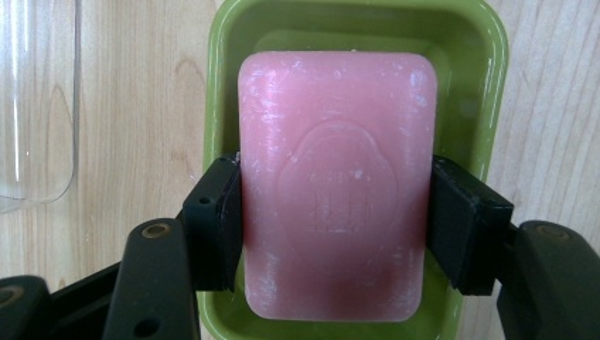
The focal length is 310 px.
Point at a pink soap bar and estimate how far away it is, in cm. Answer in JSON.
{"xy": [338, 106], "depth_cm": 7.3}
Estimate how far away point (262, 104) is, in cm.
7.4
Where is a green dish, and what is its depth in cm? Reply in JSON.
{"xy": [450, 31], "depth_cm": 9.5}
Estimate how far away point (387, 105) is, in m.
0.073
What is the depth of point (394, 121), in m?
0.074
